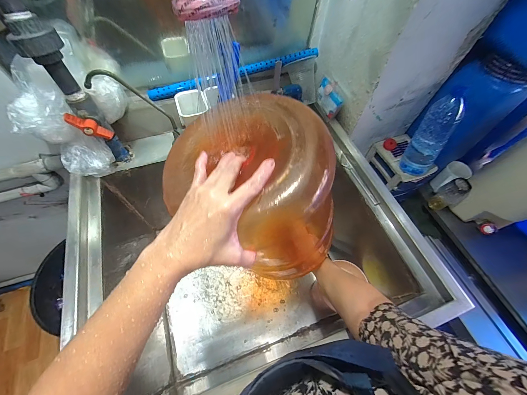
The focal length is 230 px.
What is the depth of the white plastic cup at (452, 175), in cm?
83.2
